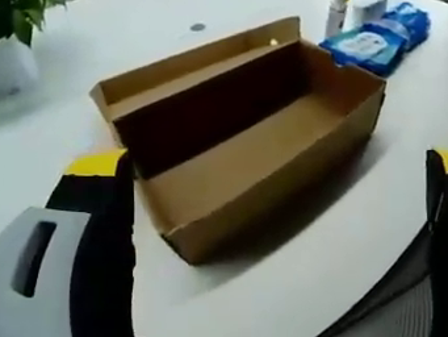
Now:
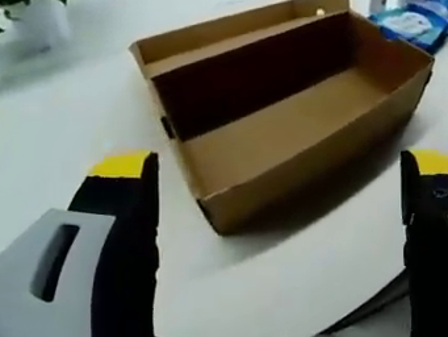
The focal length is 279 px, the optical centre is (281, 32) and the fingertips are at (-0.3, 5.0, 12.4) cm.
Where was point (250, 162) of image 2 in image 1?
[211, 195]
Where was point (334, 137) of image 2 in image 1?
[292, 164]
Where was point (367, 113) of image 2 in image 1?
[324, 138]
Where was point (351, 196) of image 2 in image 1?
[312, 221]
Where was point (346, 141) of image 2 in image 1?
[299, 170]
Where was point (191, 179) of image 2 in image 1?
[155, 216]
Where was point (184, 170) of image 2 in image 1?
[148, 208]
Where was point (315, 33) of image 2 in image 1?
[269, 65]
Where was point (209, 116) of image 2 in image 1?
[171, 153]
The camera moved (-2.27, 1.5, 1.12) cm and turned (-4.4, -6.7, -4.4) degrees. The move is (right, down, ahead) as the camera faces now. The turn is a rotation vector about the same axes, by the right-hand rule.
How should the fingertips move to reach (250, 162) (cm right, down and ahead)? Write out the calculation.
Match in image 1: (211, 195)
Lens distortion: too large to triangulate
Depth ≈ 28.0 cm
Right of the camera ≈ -3.4 cm
Down from the camera ≈ 14.3 cm
From the fingertips = (right, down, depth) - fingertips = (-3.4, 14.3, 28.0) - (-0.3, 5.0, 12.4) = (-3.1, 9.3, 15.6) cm
Is that point where the fingertips would close? no
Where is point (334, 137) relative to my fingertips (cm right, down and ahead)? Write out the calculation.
Match in image 1: (292, 164)
Lens distortion: too large to triangulate
Depth ≈ 21.4 cm
Right of the camera ≈ 4.3 cm
Down from the camera ≈ 8.6 cm
From the fingertips = (right, down, depth) - fingertips = (4.3, 8.6, 21.4) - (-0.3, 5.0, 12.4) = (4.6, 3.6, 9.0) cm
Is that point where the fingertips would close? no
